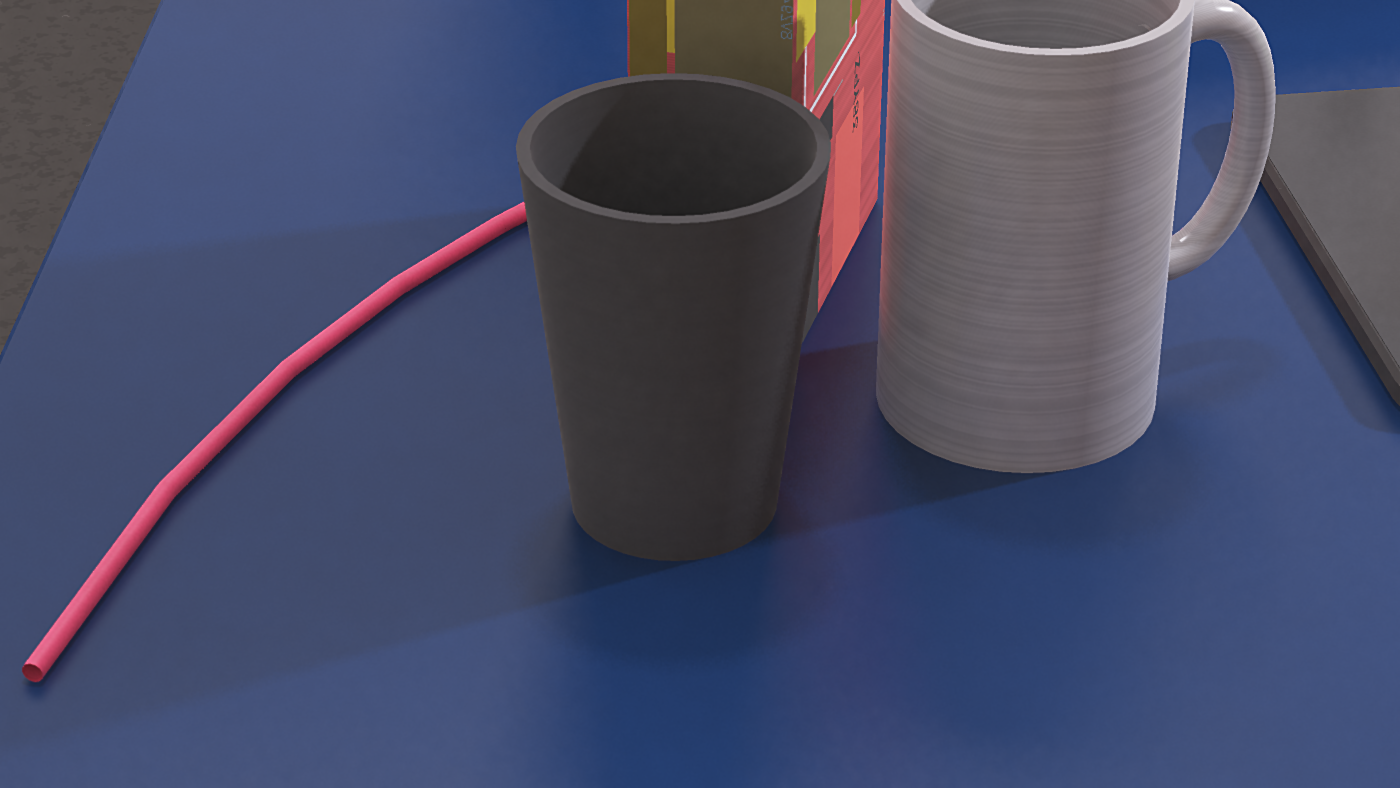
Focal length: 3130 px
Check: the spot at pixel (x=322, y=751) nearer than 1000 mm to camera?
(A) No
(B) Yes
B
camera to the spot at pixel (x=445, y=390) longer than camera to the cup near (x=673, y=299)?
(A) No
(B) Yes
B
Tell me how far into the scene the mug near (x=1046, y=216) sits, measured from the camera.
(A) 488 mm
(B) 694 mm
B
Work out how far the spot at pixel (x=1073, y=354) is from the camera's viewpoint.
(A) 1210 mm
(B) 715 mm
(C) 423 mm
B
